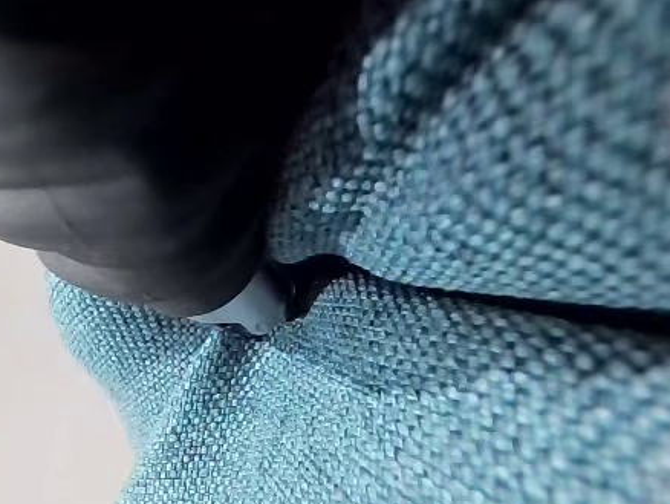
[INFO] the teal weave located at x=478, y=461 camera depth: 0.065 m
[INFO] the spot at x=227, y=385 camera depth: 0.095 m
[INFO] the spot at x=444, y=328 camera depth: 0.075 m
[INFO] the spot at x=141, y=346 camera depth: 0.098 m
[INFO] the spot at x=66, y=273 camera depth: 0.077 m
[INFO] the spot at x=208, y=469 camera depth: 0.090 m
